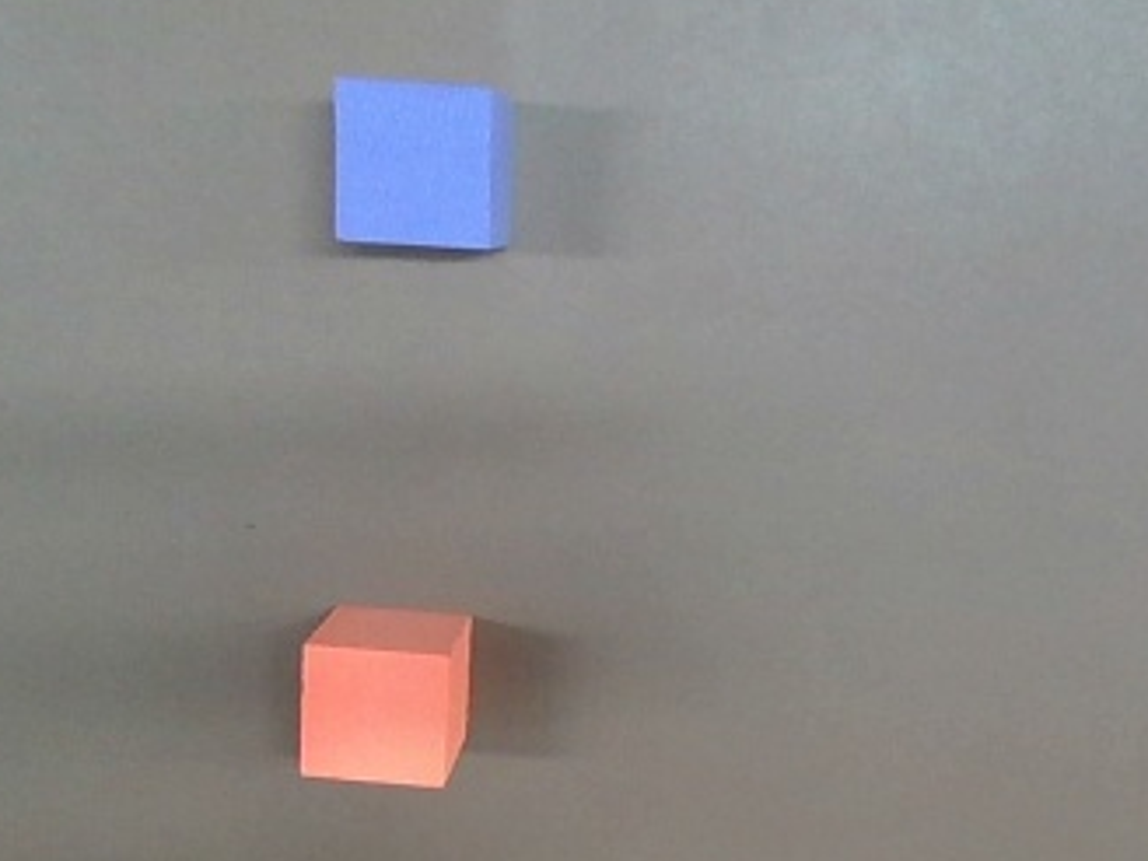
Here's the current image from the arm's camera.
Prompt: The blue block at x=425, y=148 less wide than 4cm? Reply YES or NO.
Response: NO

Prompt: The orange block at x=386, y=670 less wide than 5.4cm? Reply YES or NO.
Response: NO

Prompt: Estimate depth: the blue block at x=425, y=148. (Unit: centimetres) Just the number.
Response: 51.2

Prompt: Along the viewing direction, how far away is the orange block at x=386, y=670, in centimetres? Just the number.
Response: 56.9

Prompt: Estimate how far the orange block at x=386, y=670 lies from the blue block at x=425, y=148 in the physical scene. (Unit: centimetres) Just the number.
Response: 21.2

